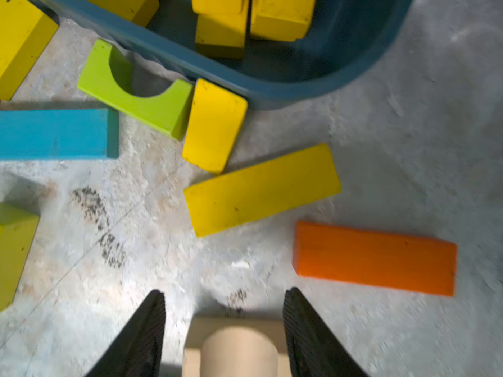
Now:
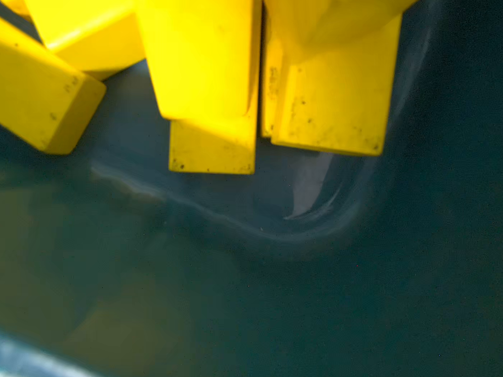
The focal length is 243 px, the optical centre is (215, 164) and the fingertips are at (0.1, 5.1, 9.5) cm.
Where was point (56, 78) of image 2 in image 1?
out of view
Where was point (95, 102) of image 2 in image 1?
[154, 9]
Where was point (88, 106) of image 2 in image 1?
[151, 9]
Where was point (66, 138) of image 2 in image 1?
[140, 21]
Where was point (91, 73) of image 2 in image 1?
out of view
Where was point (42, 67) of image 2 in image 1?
out of view
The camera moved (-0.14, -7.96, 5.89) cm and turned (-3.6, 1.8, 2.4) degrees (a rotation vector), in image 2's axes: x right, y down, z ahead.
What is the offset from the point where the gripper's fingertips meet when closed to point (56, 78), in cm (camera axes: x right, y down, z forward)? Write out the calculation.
Match in image 1: out of view, so can't triangulate
Estimated depth ≈ 8.0 cm
Right of the camera = (x - centre x) * depth / focal length = (56 - 215) * 8.0 / 243 = -5.2 cm
Down from the camera = (y - centre y) * depth / focal length = (78 - 164) * 8.0 / 243 = -2.8 cm
From the fingertips = (right, down, depth) - fingertips = (-5.2, -2.8, 8.0) - (0.1, 5.1, 9.5) = (-5.3, -7.9, -1.5) cm
Is that point where the fingertips would close? no
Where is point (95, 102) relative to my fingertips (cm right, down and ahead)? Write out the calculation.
Match in image 1: (154, 9)
Lens distortion: small, but non-square pixels can throw off triangulation
Estimated depth ≈ 9.1 cm
Right of the camera = (x - centre x) * depth / focal length = (95 - 215) * 9.1 / 243 = -4.5 cm
Down from the camera = (y - centre y) * depth / focal length = (102 - 164) * 9.1 / 243 = -2.3 cm
From the fingertips = (right, down, depth) - fingertips = (-4.5, -2.3, 9.1) - (0.1, 5.1, 9.5) = (-4.6, -7.4, -0.4) cm
Is that point where the fingertips would close? no
